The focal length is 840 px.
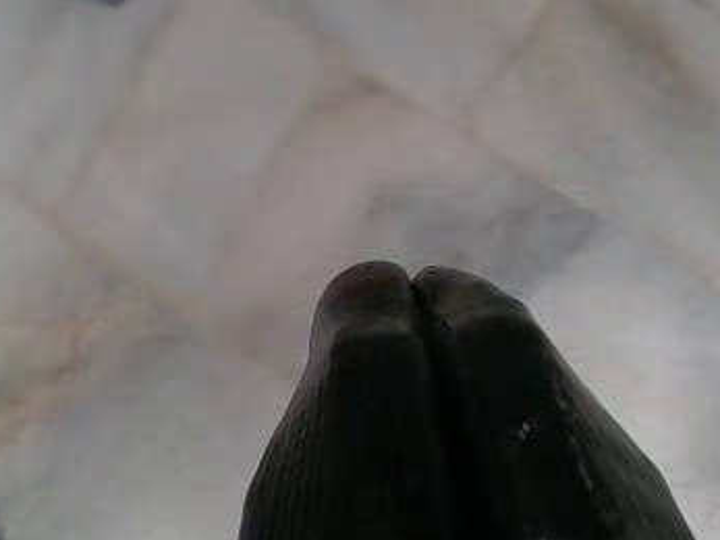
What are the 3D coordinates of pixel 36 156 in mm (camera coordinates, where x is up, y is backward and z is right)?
(98, -709, -281)

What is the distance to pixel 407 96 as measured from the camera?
69.7cm

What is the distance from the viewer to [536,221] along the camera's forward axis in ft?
2.210

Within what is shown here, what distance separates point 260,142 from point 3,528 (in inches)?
14.69

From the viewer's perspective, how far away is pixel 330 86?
702mm

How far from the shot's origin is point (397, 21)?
2.323ft

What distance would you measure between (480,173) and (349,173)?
0.349ft

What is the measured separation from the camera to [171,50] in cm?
71.9

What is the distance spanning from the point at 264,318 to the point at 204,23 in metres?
0.266

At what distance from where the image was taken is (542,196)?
0.676 metres

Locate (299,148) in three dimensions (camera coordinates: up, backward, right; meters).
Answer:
(0.101, -0.695, -0.051)

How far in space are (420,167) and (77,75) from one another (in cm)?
31.2

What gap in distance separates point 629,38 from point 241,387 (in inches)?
16.79

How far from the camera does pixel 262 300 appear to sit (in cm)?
67.7

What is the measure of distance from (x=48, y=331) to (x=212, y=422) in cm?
15.8

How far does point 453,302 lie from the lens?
0.082 meters

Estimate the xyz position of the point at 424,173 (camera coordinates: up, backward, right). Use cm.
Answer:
(7.9, -68.5, 5.2)

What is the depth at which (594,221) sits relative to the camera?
2.200 feet
